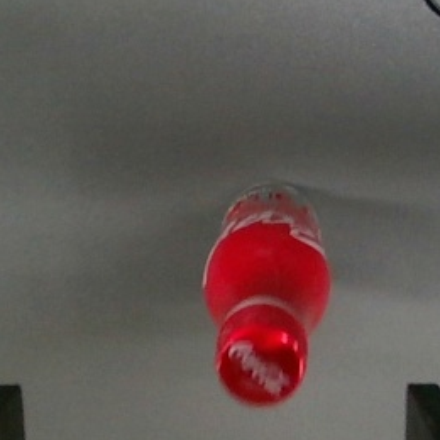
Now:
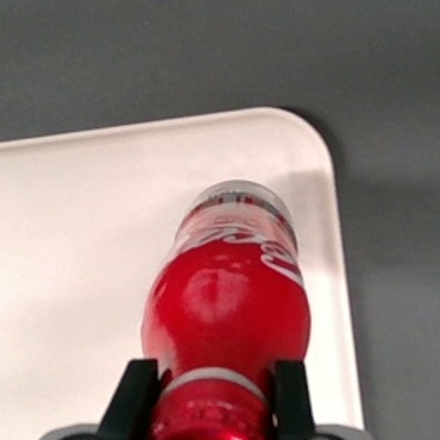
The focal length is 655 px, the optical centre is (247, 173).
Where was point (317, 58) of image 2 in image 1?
out of view
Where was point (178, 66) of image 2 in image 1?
out of view
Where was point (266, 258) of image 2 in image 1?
moved
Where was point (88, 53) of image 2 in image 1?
out of view
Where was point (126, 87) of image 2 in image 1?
out of view
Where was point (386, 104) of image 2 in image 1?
out of view
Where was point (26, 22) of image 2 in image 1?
out of view
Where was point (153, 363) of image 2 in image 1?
on the gripper
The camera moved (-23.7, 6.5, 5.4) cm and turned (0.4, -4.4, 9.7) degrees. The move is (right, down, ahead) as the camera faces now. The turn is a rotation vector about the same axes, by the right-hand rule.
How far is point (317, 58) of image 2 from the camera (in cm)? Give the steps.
Same point in image 1: out of view, so can't triangulate
Depth by eye ≈ 33.6 cm
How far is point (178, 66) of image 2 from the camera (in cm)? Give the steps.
Same point in image 1: out of view, so can't triangulate
Depth by eye ≈ 34.3 cm
